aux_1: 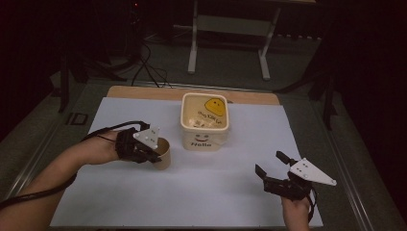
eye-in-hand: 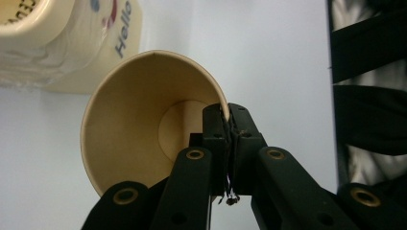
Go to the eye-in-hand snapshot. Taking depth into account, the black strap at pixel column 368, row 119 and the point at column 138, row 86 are 26.1cm apart.
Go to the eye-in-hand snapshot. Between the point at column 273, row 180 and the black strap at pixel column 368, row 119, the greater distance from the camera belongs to the black strap at pixel column 368, row 119.
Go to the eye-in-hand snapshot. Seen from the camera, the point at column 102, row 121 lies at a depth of 12.2cm.
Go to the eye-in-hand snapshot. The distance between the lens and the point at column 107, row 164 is 11.9cm.
